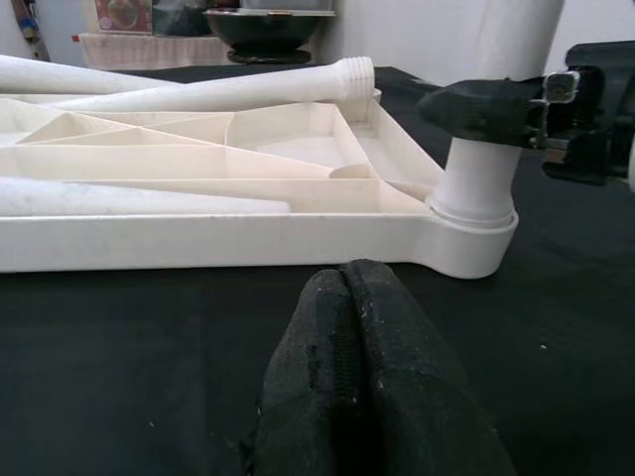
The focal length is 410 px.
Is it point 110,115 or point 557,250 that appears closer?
point 557,250

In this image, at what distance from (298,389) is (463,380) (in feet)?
0.083

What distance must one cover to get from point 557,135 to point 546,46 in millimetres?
50

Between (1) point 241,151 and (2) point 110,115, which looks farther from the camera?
(2) point 110,115

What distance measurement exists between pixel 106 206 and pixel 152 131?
133 millimetres

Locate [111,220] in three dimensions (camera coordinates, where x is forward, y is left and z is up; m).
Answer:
(0.216, 0.113, 0.009)

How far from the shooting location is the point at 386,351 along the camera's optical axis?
0.208ft

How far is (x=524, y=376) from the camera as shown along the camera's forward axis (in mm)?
191

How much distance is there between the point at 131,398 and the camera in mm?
172

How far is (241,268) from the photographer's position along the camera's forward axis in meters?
0.252

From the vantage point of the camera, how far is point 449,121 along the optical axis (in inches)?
7.86

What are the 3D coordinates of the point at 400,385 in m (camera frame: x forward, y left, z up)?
(0.059, -0.012, -0.022)

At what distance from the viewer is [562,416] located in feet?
0.568

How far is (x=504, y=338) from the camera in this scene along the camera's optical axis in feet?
0.691

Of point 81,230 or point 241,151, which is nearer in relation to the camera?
point 81,230

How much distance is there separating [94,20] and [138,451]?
1.587 metres

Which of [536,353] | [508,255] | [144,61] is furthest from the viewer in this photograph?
[144,61]

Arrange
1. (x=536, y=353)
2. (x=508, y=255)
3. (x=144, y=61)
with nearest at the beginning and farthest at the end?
1. (x=536, y=353)
2. (x=508, y=255)
3. (x=144, y=61)

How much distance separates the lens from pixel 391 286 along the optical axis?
3.12 inches

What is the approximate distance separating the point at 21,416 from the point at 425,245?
0.216 m

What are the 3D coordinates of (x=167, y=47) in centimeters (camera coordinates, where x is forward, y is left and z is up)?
(137.4, 53.0, 65.6)

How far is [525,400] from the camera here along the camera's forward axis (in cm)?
18.0

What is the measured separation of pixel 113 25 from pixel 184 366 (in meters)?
1.533
